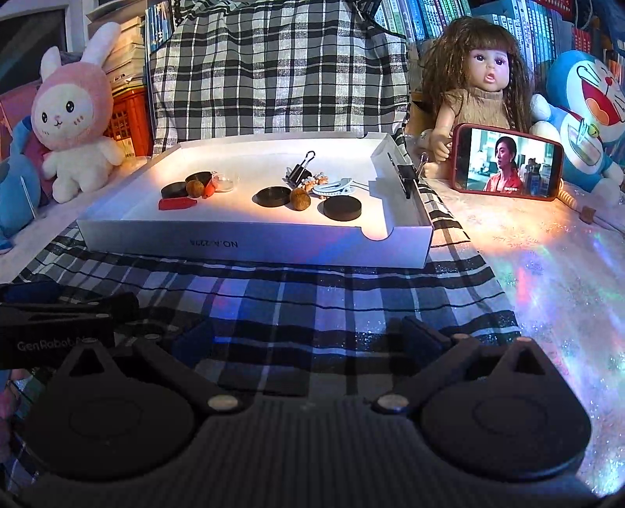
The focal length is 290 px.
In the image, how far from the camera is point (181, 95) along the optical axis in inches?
14.70

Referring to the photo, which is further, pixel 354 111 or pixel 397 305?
pixel 354 111

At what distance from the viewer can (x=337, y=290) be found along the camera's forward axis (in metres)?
0.182

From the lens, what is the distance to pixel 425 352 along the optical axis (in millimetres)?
100

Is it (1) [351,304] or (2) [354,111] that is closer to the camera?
(1) [351,304]

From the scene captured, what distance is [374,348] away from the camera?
147 mm

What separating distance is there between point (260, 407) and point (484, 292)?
0.539ft

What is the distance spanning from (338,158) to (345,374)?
0.965 feet

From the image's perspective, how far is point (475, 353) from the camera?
0.241 feet

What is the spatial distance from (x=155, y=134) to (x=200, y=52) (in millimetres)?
150

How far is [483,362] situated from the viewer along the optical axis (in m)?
0.072

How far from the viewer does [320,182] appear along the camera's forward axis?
28.1 centimetres

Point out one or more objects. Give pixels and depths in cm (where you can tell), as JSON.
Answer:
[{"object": "long-haired doll", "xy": [479, 84], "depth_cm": 28.4}, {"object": "red-cased phone", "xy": [507, 161], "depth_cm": 27.3}, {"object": "pink rabbit plush", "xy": [72, 117]}, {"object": "white tray", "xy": [254, 244], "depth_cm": 19.4}, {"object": "brown nut", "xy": [195, 189], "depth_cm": 29.0}]

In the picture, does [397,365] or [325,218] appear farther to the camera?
[325,218]

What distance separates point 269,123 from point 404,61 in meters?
0.208

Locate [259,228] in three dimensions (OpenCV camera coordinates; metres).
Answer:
(-0.032, -0.013, 0.188)

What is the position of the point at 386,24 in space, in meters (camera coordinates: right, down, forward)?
(0.133, -0.382, 0.376)

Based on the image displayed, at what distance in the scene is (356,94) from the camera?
1.177 ft
